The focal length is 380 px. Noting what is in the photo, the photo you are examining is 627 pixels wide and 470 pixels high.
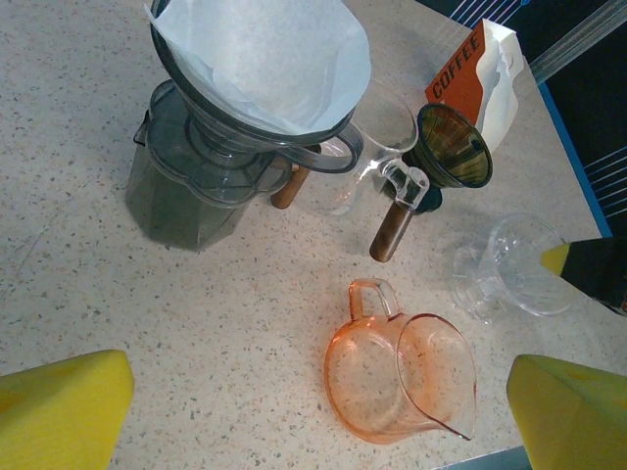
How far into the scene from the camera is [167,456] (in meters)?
0.246

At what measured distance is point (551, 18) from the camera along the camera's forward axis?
75.0cm

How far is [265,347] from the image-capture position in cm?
30.6

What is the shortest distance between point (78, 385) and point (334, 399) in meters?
0.265

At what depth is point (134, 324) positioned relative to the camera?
0.267 metres

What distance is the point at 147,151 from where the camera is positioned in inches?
8.62

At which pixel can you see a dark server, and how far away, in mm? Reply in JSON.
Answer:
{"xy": [185, 185], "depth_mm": 222}

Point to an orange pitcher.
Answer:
[403, 377]

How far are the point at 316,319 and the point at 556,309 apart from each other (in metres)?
0.290

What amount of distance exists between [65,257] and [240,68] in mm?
180

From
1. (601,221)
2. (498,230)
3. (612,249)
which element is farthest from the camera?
(601,221)

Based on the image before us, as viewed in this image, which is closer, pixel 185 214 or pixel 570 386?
pixel 570 386

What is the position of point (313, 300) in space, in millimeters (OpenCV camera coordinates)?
(0, 59, 344)

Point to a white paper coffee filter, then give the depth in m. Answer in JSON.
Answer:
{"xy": [264, 59], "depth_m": 0.205}

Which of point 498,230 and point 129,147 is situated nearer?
point 129,147

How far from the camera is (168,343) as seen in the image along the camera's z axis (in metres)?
0.273

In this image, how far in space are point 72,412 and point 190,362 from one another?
214mm

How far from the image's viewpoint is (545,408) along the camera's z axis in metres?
0.079

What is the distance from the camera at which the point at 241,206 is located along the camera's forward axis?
0.786ft

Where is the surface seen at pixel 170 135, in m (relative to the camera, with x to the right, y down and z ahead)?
(-0.085, -0.059, 0.226)
